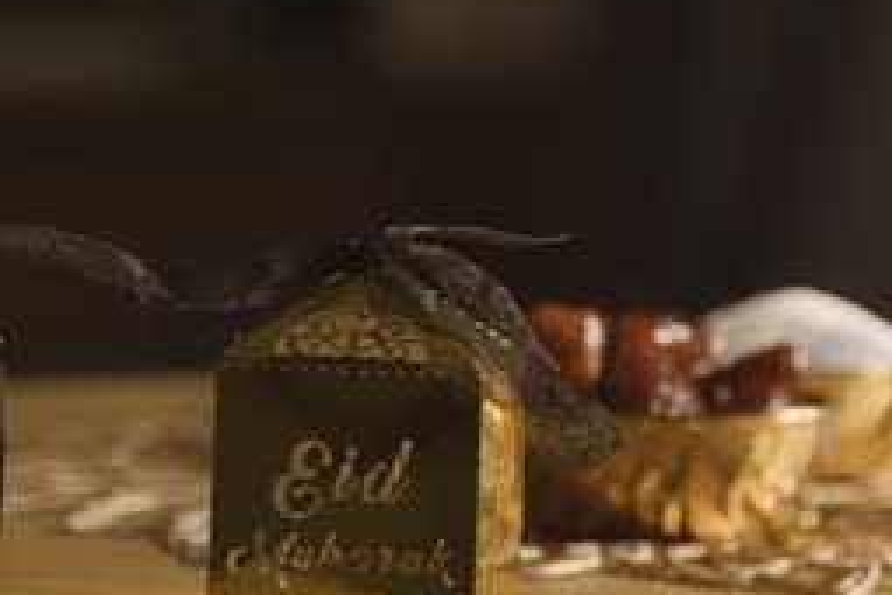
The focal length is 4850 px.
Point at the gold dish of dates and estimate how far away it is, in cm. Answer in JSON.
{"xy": [676, 432], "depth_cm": 107.4}
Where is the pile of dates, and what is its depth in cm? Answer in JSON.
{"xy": [662, 365], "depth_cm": 108.1}
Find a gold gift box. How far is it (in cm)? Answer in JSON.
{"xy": [362, 481], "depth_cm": 95.4}
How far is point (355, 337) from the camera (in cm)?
95.5
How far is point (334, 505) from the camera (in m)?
0.953
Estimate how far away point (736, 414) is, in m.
1.084
